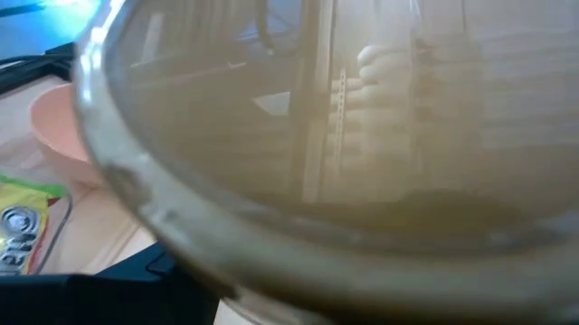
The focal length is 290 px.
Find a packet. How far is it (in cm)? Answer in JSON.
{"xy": [27, 197], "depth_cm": 20.4}
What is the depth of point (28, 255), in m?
0.20
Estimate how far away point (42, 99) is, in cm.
31.3
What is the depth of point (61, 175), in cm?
33.9
